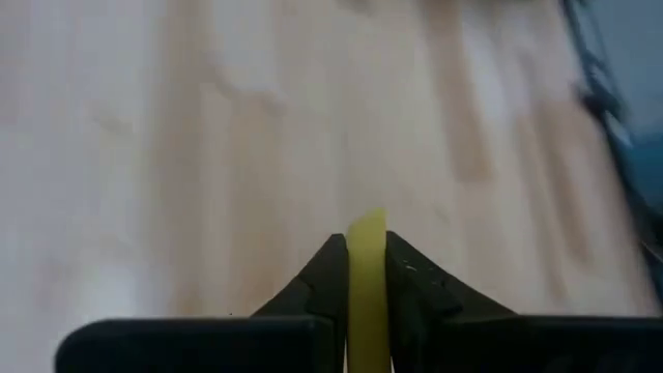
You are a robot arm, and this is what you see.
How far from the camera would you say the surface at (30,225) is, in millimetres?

About 179 millimetres.

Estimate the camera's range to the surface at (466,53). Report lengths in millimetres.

It's 305 millimetres away.

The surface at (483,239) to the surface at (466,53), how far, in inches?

About 6.7 inches.

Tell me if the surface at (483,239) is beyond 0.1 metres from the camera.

Yes.

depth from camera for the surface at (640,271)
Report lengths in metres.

About 0.293 metres from the camera.

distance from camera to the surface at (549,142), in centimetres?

Looks like 30.4 centimetres.

